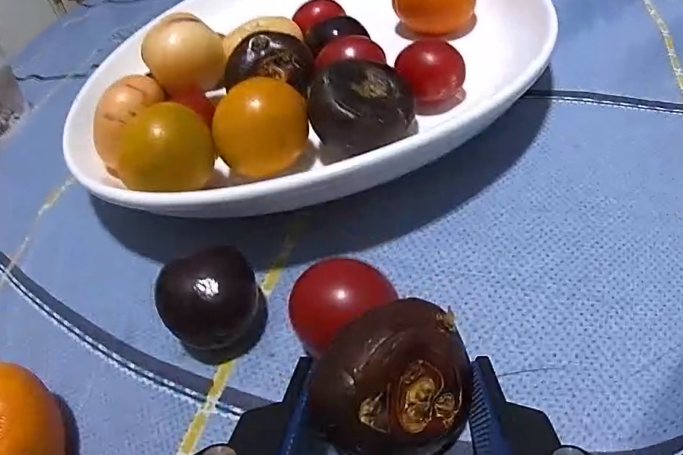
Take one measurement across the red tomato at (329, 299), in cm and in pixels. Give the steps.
Actual size ≈ 2.7 cm
Edge pixels: (292, 327), (373, 268)
Apparent size = sqrt((373 - 292)^2 + (327 - 268)^2) = 100 px
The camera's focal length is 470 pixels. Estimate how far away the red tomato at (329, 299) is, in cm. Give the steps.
Distance from the camera = focal length * actual size / apparent size = 470 * 2.7 / 100 = 12.7 cm
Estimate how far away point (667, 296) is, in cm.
13.3
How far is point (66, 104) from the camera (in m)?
0.283
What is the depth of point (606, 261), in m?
0.146
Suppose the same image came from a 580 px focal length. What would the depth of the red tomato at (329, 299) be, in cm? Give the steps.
Distance from the camera = focal length * actual size / apparent size = 580 * 2.7 / 100 = 15.7 cm
